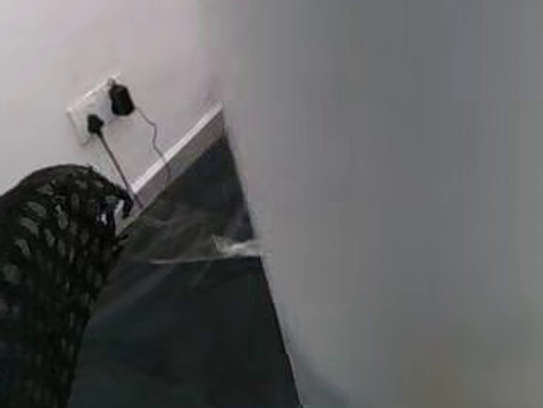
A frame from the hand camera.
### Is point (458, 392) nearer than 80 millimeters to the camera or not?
Yes.

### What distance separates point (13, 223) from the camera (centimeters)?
7.4 centimeters.

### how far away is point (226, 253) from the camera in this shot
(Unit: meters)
0.380 meters, roughly.

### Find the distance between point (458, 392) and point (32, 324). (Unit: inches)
approx 1.7 inches

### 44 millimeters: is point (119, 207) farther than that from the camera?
Yes.

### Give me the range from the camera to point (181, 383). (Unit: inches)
Point (181, 383) sits about 12.3 inches away.

